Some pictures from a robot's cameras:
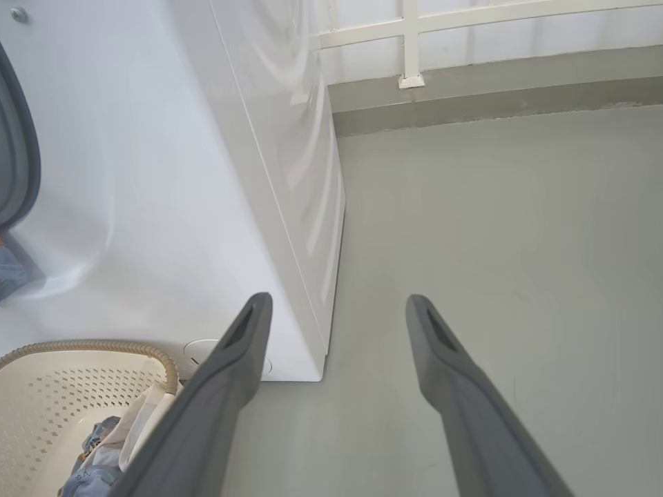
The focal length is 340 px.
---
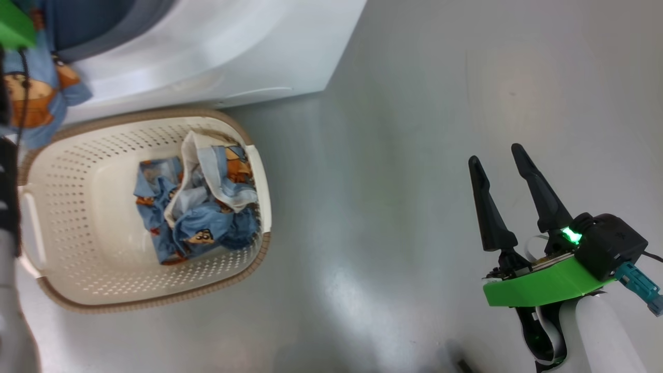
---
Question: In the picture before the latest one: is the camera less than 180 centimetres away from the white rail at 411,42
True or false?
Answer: true

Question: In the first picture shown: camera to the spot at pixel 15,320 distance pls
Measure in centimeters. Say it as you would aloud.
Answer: thirty-nine centimetres

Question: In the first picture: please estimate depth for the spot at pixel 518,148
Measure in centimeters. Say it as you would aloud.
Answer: seventy-three centimetres

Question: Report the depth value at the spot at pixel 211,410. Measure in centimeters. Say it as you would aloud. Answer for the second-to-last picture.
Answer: six centimetres

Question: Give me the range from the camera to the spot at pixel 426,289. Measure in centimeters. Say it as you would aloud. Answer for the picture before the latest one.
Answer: fifty-three centimetres

